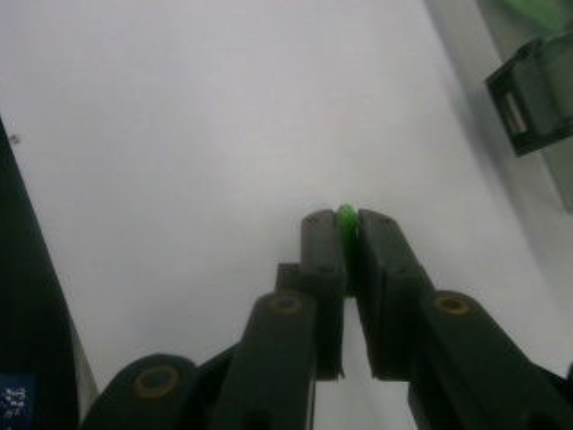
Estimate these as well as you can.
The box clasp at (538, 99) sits 4in from the camera.
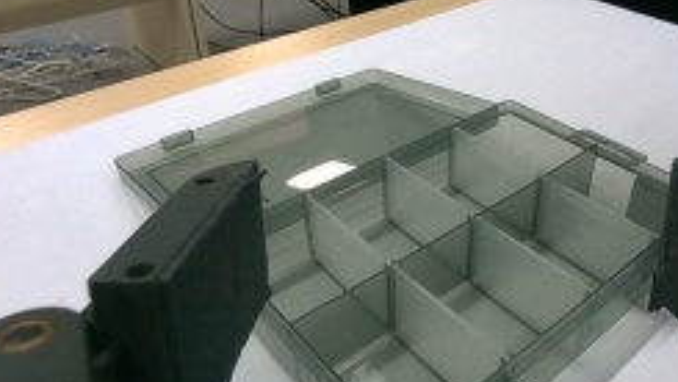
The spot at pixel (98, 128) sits 17in from the camera.
